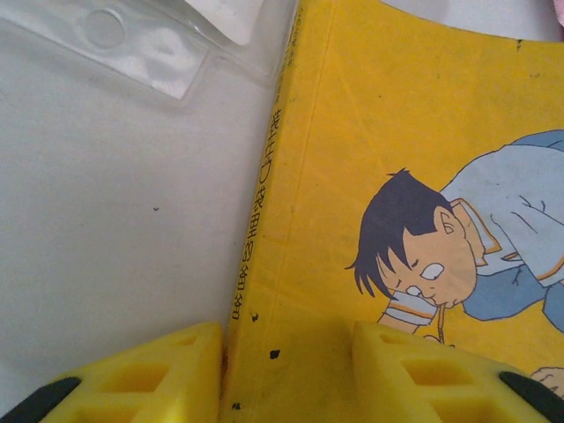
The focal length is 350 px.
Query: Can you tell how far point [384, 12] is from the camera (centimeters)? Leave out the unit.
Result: 10.9
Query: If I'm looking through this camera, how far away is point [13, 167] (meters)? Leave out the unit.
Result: 0.073
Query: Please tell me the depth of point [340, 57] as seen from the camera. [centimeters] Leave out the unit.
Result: 10.4
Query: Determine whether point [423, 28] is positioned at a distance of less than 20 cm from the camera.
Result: Yes
